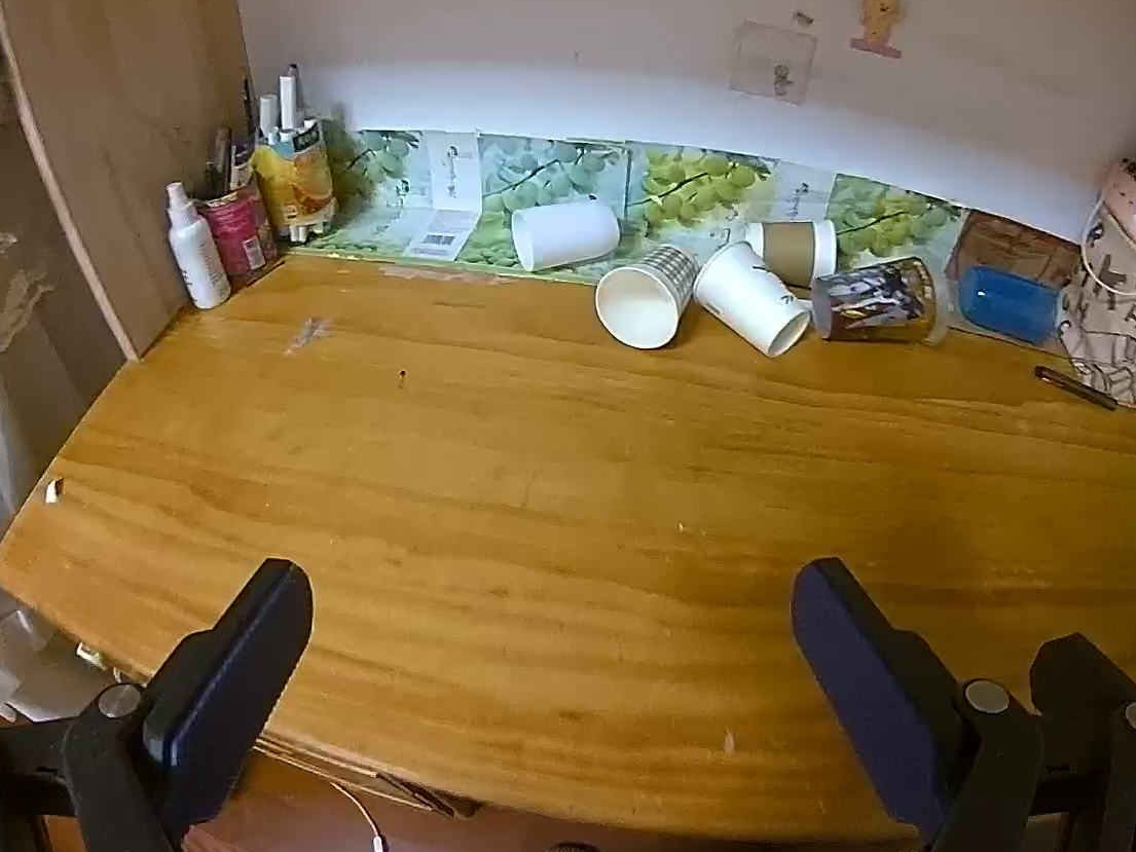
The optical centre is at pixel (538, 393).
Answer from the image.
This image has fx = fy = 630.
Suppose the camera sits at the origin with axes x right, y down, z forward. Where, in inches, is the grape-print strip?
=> 5.3, -8.3, 23.7
